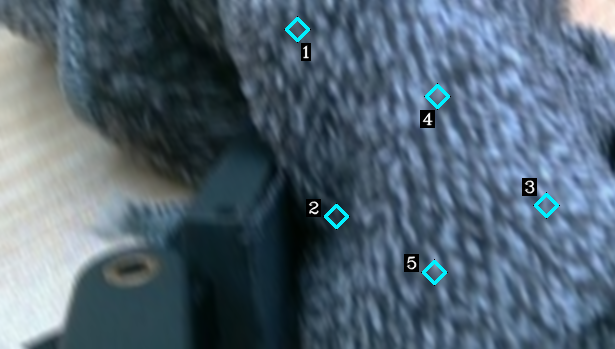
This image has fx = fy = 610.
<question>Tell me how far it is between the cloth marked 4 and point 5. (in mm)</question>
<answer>20 millimeters.</answer>
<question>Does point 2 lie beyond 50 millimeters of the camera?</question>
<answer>Yes.</answer>
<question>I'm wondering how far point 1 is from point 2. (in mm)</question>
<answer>24 millimeters.</answer>
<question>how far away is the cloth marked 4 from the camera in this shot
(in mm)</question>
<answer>69 millimeters.</answer>
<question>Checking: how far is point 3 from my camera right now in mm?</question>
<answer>66 millimeters.</answer>
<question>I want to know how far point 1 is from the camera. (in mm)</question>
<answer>74 millimeters.</answer>
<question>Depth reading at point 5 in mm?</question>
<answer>66 millimeters.</answer>
